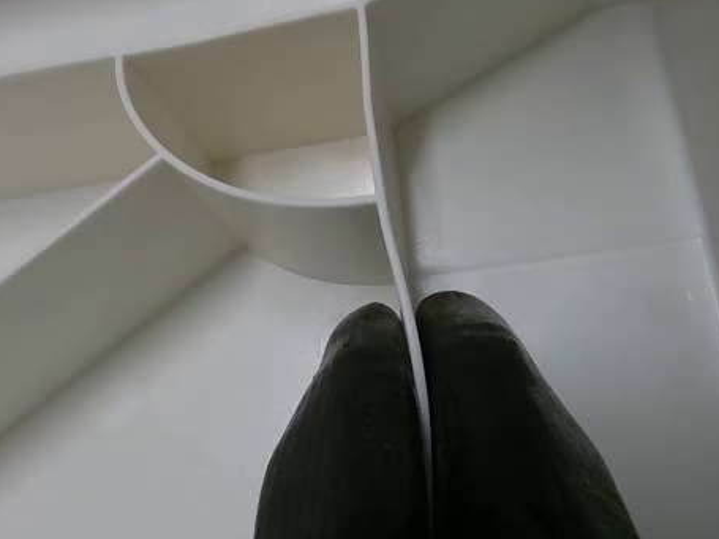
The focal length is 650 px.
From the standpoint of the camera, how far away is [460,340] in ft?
0.24

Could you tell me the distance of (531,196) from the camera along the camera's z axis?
0.12 m

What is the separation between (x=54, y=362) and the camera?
0.438 ft

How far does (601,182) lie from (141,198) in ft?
0.29

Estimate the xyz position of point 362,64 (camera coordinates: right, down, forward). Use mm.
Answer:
(1, -43, 133)

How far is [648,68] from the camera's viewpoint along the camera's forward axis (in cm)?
13.0

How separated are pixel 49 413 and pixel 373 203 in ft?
0.28

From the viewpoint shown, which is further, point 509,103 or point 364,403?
point 509,103

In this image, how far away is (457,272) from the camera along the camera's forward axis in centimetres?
11.8

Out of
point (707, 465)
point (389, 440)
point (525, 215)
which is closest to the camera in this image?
point (389, 440)

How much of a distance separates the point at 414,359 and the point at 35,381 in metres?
0.10

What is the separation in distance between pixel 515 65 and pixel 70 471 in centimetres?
12.9

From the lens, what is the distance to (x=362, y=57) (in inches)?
5.29

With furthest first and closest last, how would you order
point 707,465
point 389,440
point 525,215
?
point 525,215 → point 707,465 → point 389,440

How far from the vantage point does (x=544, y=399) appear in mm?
67

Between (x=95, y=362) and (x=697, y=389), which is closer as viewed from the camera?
(x=697, y=389)

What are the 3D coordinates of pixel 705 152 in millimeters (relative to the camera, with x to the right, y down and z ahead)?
(62, -21, 114)

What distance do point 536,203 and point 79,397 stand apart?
0.343ft

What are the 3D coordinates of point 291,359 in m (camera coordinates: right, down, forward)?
(-0.014, 0.018, 0.129)

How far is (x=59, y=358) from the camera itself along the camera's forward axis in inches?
5.25

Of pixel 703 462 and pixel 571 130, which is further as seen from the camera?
pixel 571 130

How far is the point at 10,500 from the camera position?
14.6 centimetres

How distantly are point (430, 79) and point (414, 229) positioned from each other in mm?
32
